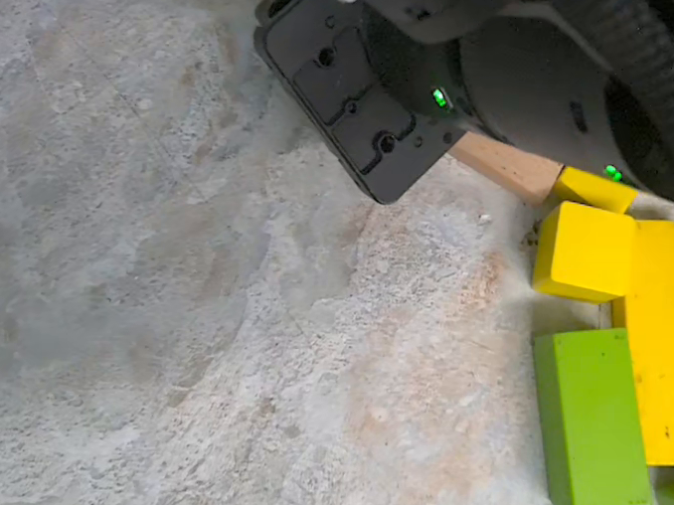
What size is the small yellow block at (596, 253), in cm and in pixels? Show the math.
Actual size: about 3.5 cm
Endpoints: (539, 246), (632, 258)
Size in pixels = sqrt((632 - 539)^2 + (258 - 246)^2) = 94 px
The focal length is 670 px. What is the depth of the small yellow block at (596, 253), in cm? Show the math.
Distance from the camera = focal length * actual size / size in pixels = 670 * 3.5 / 94 = 24.9 cm
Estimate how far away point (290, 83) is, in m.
0.195
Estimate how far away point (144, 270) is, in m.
0.269
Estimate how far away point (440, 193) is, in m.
0.287
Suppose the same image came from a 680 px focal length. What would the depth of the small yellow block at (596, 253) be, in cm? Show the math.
Distance from the camera = focal length * actual size / size in pixels = 680 * 3.5 / 94 = 25.3 cm
